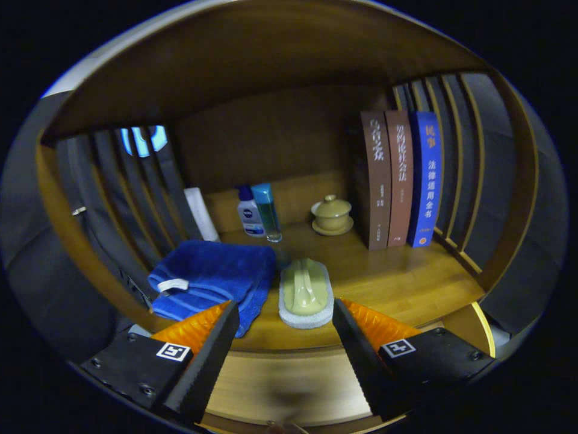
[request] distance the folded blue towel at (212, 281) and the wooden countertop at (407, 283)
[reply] About 28.1 cm, straight-line.
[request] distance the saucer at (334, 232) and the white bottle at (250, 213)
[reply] About 18.5 cm, straight-line.
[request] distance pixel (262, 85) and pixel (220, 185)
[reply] About 28.2 cm, straight-line.
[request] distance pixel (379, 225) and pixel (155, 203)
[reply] About 41.2 cm, straight-line.
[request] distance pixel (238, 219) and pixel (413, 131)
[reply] About 44.5 cm, straight-line.
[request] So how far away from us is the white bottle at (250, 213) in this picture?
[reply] Close to 42.3 cm.
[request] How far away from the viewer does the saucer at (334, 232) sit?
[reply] Estimated at 39.0 cm.
